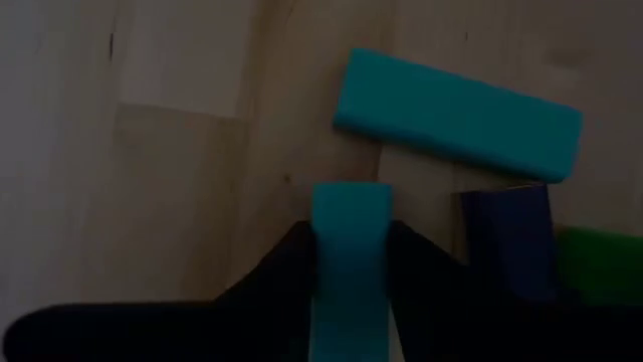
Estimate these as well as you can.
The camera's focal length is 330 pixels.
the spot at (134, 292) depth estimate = 10 cm
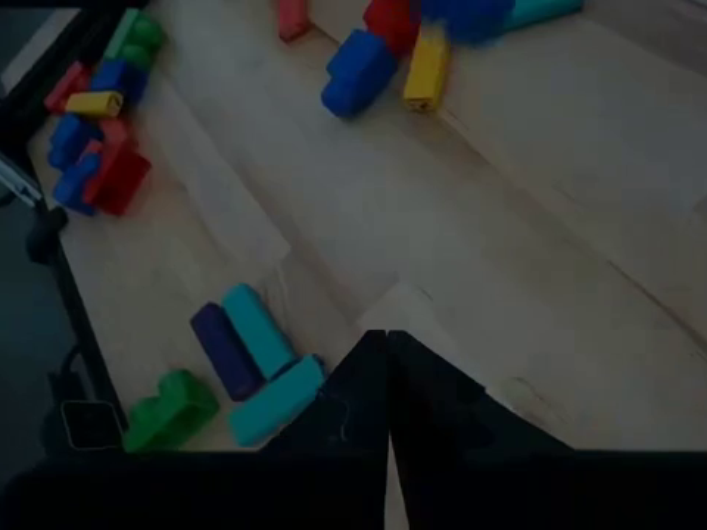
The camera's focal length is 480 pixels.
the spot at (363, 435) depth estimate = 6 cm
